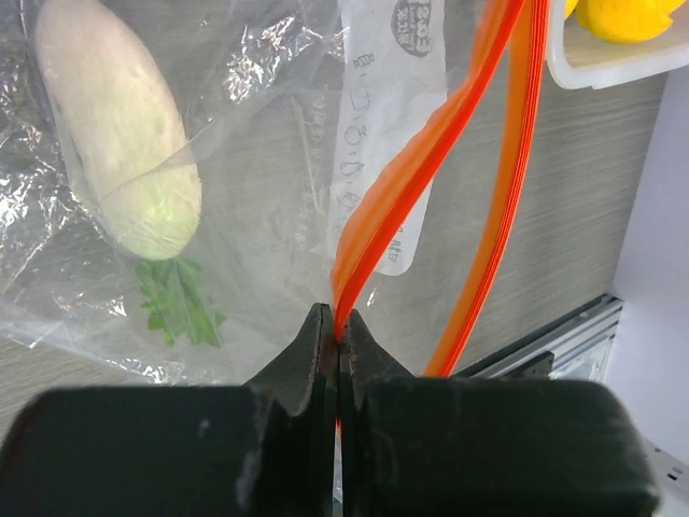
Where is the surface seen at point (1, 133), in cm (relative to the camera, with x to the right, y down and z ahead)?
(-17.7, -6.6, 21.5)

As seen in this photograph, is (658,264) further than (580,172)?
Yes

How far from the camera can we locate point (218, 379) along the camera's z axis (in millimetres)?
338

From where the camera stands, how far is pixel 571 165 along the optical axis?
51.2 centimetres

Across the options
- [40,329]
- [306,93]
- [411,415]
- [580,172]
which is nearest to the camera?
[411,415]

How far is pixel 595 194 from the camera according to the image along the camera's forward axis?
569 mm

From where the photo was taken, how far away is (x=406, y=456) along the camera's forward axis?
31 mm

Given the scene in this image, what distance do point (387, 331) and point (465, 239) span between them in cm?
12.9

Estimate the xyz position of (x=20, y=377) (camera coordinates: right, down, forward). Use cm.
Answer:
(-20.3, 7.3, 26.1)

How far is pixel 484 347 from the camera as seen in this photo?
21.63 inches

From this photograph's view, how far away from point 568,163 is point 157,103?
1.537 ft

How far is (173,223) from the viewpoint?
250mm

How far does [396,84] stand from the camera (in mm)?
331

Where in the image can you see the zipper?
[425,151]

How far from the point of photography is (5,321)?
0.802 feet

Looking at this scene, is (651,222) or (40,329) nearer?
(40,329)

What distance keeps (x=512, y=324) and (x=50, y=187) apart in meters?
0.529

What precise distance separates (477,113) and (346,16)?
164 millimetres
